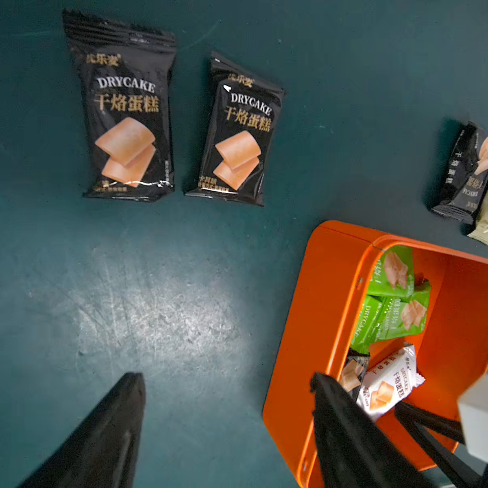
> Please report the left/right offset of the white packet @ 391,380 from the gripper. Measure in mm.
Best guess: 157 millimeters right.
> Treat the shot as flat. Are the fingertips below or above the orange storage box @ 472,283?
The fingertips appear below the orange storage box @ 472,283 in the shot.
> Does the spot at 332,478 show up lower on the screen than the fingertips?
Yes.
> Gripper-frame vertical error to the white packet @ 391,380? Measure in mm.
It's 146 millimeters down.
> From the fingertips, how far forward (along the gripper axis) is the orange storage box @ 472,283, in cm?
About 15.0 centimeters along the axis.
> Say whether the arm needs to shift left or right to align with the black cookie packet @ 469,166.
Looks like right.
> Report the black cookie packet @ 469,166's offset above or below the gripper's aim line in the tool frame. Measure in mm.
You'd move 31 millimeters up.
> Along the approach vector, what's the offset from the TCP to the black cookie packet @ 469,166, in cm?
18.1 centimeters in the pointing direction.
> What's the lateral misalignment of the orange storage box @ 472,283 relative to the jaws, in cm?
23.2 centimeters right, more or less.
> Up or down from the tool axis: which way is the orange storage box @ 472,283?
Move down.
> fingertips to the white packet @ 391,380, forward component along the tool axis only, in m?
0.114 meters along the approach axis.
